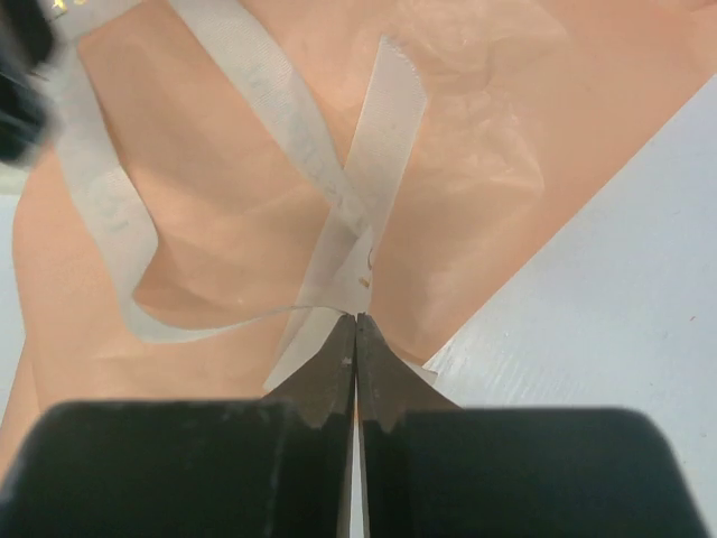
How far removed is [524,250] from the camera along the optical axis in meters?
0.193

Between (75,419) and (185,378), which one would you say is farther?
(185,378)

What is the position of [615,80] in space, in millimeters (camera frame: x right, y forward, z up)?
(110, 187, 84)

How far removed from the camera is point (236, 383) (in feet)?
0.610

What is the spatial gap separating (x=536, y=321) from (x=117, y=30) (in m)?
0.239

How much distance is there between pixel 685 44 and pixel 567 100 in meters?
0.058

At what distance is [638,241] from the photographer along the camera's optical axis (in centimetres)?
22.5

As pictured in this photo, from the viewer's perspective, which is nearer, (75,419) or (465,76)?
(75,419)

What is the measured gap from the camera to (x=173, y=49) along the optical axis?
19.0 cm

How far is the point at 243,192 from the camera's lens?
0.192 m

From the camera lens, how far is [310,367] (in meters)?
0.099

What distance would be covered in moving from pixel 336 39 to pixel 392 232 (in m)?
0.085

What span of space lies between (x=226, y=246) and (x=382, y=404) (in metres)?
0.135

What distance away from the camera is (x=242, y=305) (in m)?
0.190

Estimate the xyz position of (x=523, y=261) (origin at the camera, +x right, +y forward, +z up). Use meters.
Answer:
(0.073, 0.194, 0.006)

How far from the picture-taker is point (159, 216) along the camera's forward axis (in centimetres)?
19.0

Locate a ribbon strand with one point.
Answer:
[350,219]
